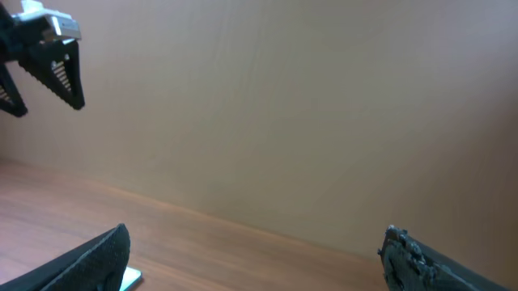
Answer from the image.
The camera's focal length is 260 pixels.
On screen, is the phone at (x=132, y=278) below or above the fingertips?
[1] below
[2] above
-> [1]
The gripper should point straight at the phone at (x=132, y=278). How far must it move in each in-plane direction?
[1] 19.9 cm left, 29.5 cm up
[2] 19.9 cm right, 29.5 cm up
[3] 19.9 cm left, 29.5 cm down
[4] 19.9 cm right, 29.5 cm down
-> [3]
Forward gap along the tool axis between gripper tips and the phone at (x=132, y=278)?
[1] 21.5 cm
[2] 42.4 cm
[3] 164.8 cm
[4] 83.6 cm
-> [1]
